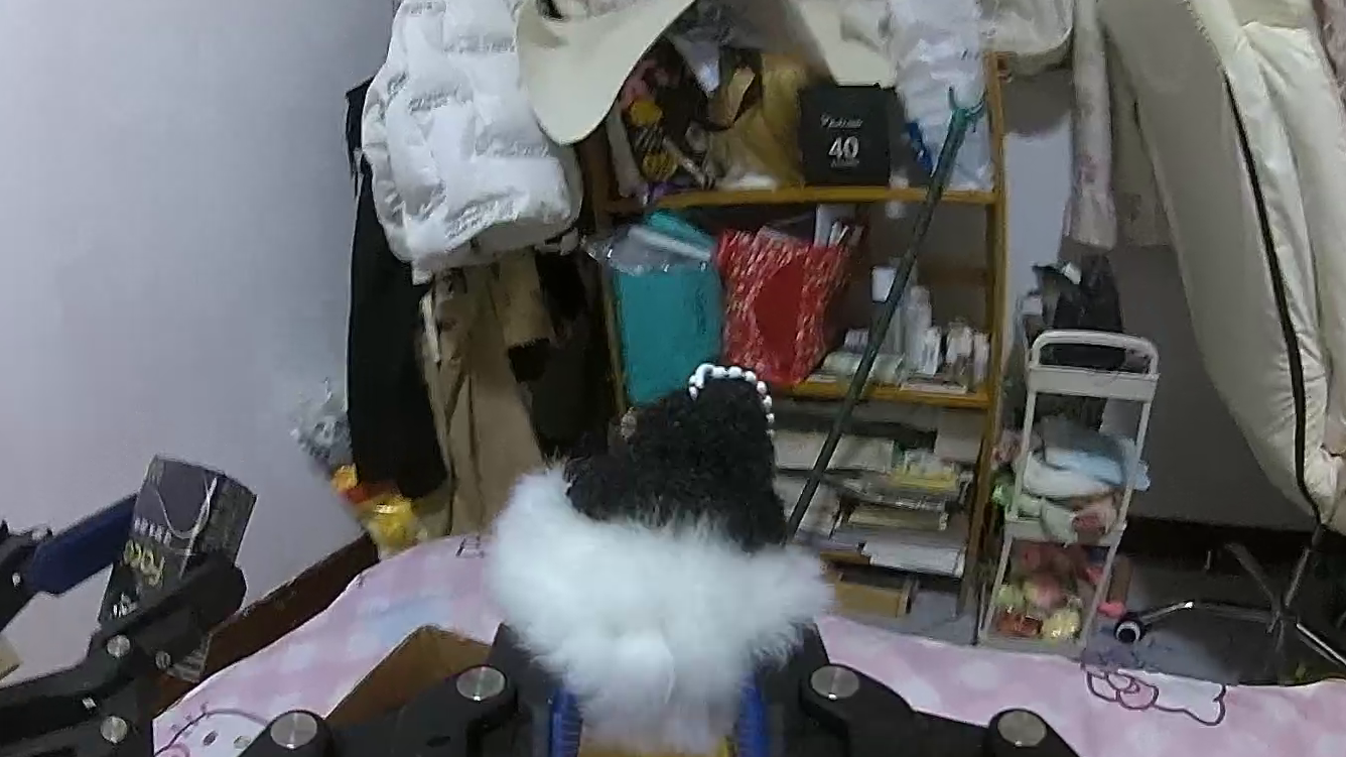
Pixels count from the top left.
A gripper closing on the black-and-white plush toy needs an opening of about 43mm.
Judging by eye, the white cart is 640mm from the camera.
